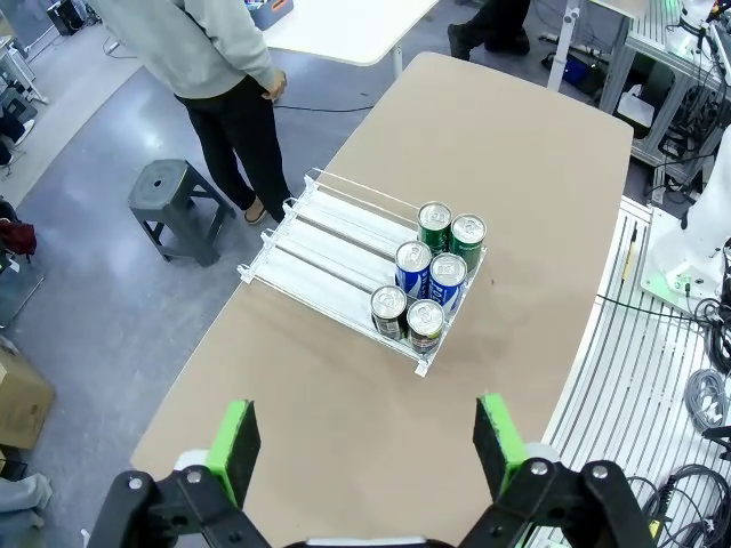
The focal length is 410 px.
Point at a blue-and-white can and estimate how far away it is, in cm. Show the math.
Position in the image: (448, 271)
Edge pixels: (429, 282), (464, 284)
Size in the image = sqrt((464 - 429)^2 + (284 - 282)^2) = 35 px
True size: about 4.8 cm
Distance = focal length * true size / size in the image = 410 * 4.8 / 35 = 56.2 cm
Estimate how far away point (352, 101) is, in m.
2.184
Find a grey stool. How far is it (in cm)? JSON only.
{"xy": [163, 193], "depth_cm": 149.8}
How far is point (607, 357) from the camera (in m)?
0.745
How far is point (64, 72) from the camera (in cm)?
305.2
